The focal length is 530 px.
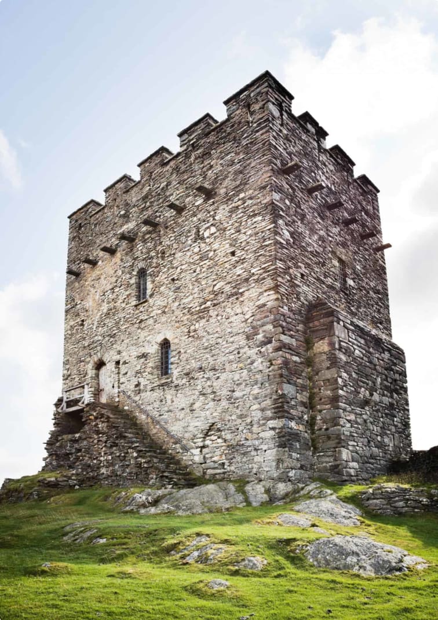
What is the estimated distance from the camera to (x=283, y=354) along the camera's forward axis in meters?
14.2

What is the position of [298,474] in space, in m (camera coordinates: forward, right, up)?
(13.38, 2.01, -4.15)

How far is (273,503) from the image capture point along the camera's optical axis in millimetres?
12344

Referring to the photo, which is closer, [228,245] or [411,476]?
[411,476]

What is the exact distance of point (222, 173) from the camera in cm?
1755

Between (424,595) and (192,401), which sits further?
(192,401)

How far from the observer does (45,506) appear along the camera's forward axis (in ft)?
48.5

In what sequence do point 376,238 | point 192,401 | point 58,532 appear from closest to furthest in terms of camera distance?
point 58,532 → point 192,401 → point 376,238

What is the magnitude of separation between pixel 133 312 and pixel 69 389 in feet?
14.8

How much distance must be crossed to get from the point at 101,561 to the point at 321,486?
19.6 feet

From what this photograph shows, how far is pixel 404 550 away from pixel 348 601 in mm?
2509

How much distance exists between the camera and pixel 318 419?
1448cm

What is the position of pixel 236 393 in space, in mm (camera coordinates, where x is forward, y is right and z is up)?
(14875, 495, -2353)

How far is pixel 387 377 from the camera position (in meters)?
17.5

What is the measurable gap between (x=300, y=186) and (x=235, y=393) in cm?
719

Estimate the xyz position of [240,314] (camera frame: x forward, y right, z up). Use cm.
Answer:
(1546, 63, -12)

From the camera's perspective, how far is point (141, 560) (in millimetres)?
8547

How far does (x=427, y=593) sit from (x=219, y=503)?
6.24 meters

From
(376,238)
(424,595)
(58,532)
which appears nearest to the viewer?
(424,595)

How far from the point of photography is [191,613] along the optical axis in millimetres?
6309

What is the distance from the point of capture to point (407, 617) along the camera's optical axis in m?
6.30

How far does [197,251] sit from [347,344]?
574 centimetres
